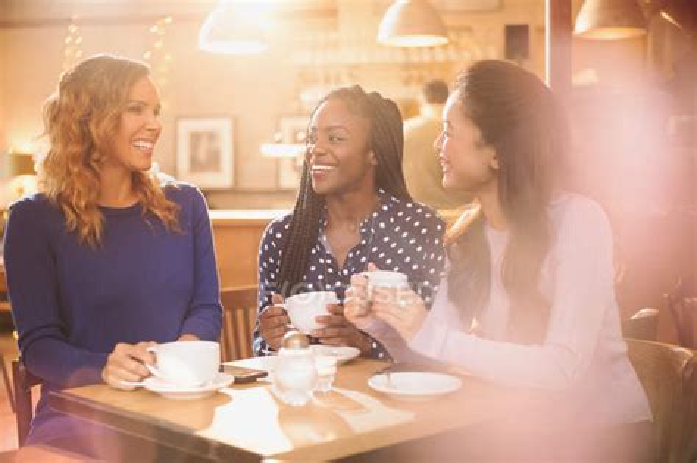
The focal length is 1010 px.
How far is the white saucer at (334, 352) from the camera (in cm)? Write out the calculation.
Edges: (313, 351), (360, 353)
Physical span ≈ 10.8 cm
Span in the image = √((360 − 313)² + (353 − 351)²) = 47 px
Depth = focal length × physical span ÷ span in the image = 1010 × 10.8 ÷ 47 = 232.1 cm
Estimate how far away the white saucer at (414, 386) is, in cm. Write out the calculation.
Edges: (367, 384), (462, 384)
Physical span ≈ 18.8 cm
Span in the image = 462 − 367 = 95 px
Depth = focal length × physical span ÷ span in the image = 1010 × 18.8 ÷ 95 = 199.9 cm
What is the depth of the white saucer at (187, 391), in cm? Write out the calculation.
Edges: (140, 386), (233, 381)
Physical span ≈ 18.1 cm
Span in the image = √((233 − 140)² + (386 − 381)²) = 93 px
Depth = focal length × physical span ÷ span in the image = 1010 × 18.1 ÷ 93 = 196.6 cm
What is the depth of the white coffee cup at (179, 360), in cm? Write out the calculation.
Edges: (148, 366), (219, 366)
Physical span ≈ 14.0 cm
Span in the image = 219 − 148 = 71 px
Depth = focal length × physical span ÷ span in the image = 1010 × 14.0 ÷ 71 = 199.2 cm
